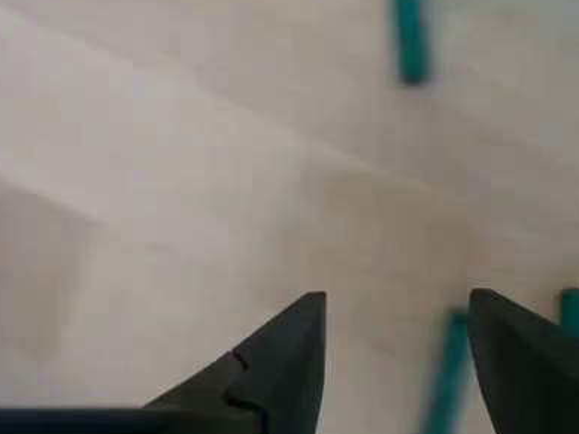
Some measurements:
- To grab the green stick at x=437, y=388 from the side while staying clear of the stub at x=573, y=313, approach from its left or right side, camera's view?
- Left.
- Would moving the gripper rightward in the image take it from the stub at x=573, y=313 toward the green stick at x=437, y=388?
- No.
